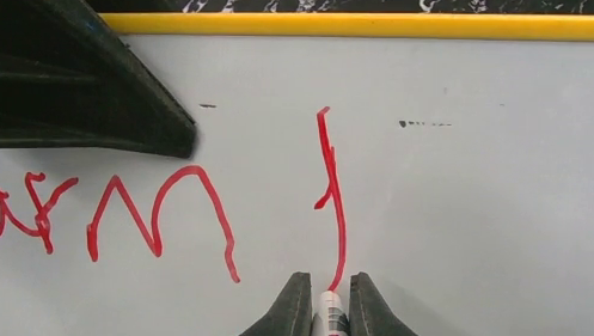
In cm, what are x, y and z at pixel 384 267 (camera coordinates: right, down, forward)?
(2.9, 3.2, 16.6)

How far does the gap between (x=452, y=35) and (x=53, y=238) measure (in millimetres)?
171

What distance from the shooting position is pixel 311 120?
16.2 centimetres

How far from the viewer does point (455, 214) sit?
0.502ft

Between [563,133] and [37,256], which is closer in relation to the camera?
[563,133]

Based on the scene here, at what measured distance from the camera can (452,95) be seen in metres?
0.14

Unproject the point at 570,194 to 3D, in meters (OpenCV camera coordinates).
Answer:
(0.077, 0.007, 0.139)

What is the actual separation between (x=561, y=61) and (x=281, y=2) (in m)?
0.50

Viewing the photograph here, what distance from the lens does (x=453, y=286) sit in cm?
16.0

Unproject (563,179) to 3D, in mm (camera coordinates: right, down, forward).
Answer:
(74, 3, 139)

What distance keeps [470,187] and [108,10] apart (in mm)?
133

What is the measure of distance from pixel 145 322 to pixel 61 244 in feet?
0.15

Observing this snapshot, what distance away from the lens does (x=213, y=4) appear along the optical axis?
0.64 metres

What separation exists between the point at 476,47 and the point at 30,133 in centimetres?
13.1

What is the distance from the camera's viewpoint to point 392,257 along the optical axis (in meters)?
0.16

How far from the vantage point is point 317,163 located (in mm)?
165

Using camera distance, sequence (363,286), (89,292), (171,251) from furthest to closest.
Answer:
1. (89,292)
2. (171,251)
3. (363,286)

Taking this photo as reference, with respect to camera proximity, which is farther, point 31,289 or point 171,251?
point 31,289

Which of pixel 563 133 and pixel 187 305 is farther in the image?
pixel 187 305

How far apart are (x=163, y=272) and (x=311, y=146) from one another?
0.08m

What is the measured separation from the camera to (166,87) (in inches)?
6.85

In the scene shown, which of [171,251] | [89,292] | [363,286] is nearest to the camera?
[363,286]

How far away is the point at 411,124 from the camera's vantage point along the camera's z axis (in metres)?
0.15
